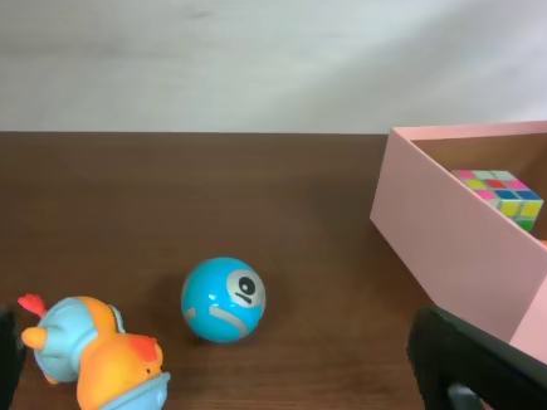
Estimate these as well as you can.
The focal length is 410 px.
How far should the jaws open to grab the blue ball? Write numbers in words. Five centimetres.
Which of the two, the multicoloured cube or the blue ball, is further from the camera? The multicoloured cube.
